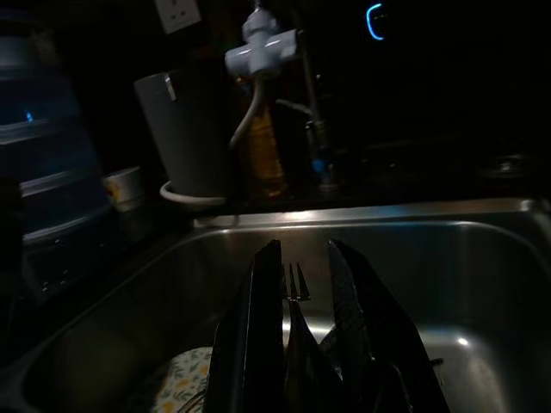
The difference in camera distance, the spot at pixel <256, 140> minus the spot at pixel <447, 262>, is 13.3 cm.
The spot at pixel <309, 221> appears at a camera distance of 51.8 cm.
The distance of the spot at pixel <256, 140> from the spot at pixel <275, 66> is about 21.8 cm.
